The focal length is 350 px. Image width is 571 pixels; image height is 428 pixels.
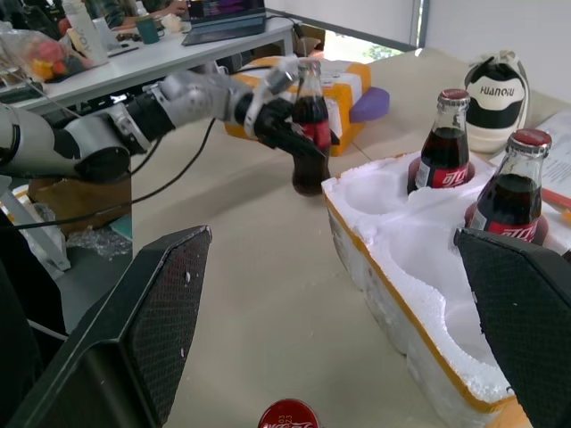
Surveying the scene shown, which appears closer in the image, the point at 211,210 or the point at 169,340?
the point at 169,340

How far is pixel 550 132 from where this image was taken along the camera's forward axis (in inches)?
20.04

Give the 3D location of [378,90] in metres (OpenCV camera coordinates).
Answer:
(0.171, -0.218, 0.632)

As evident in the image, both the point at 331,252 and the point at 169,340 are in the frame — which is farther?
the point at 331,252

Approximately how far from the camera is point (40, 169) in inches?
15.02

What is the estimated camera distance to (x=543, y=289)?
66mm

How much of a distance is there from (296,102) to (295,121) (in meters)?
0.023

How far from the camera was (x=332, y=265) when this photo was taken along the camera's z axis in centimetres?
41.1

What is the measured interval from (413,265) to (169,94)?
340 mm

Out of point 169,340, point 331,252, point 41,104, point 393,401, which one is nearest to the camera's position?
point 169,340

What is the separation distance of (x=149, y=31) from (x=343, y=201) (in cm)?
154.5

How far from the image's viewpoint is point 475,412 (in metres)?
0.215

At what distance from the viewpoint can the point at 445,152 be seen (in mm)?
343

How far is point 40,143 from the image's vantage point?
372 mm

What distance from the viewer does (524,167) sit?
0.260 m

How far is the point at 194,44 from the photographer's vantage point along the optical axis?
1418 millimetres

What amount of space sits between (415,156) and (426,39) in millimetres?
704

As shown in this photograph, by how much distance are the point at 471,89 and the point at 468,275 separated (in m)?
0.503

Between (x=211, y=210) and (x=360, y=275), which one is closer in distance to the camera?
(x=360, y=275)

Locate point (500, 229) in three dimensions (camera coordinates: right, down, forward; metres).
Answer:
(0.176, 0.014, 0.285)

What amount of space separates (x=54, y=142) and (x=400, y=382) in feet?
1.401

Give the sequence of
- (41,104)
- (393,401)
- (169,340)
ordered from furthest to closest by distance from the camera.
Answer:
(41,104), (393,401), (169,340)

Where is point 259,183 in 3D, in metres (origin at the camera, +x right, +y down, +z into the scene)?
(-0.038, -0.045, 0.556)
